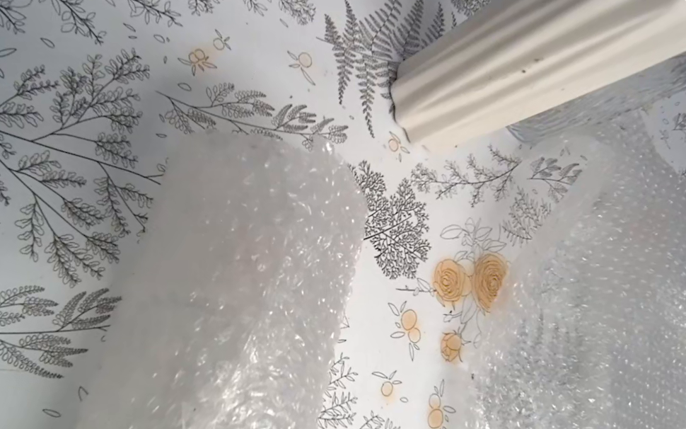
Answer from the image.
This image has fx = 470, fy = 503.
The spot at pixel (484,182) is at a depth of 14.1in.
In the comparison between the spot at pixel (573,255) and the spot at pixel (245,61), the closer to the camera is the spot at pixel (245,61).
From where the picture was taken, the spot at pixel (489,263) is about 13.7in away.
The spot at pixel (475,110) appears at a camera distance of 11.0in.
